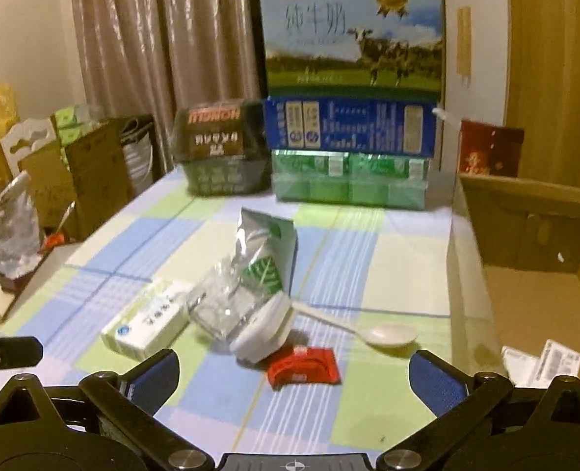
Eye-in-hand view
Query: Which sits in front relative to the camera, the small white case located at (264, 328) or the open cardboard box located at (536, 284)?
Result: small white case
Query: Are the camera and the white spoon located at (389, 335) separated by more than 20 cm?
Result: yep
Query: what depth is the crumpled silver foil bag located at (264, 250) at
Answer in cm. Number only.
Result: 43.4
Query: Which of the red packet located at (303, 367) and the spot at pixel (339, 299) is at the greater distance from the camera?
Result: spot at pixel (339, 299)
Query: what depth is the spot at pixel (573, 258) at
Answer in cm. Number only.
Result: 38.8
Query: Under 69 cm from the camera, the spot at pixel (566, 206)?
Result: yep
